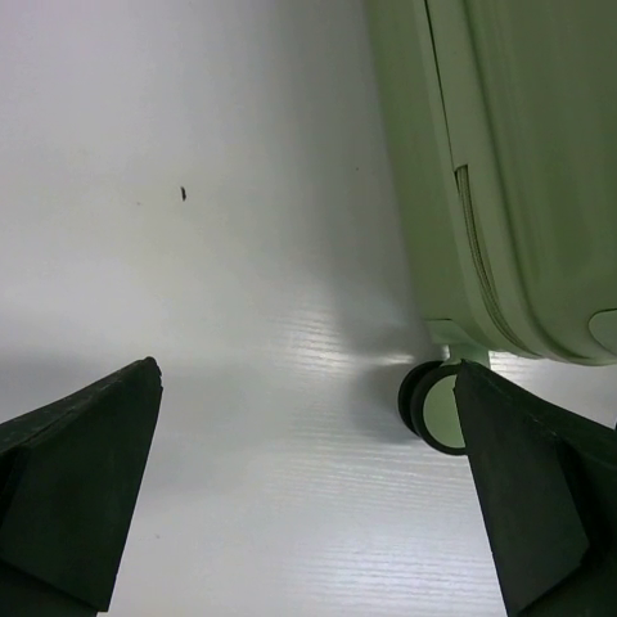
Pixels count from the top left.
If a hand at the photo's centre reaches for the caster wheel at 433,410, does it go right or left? Right.
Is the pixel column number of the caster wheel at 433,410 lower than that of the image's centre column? No.
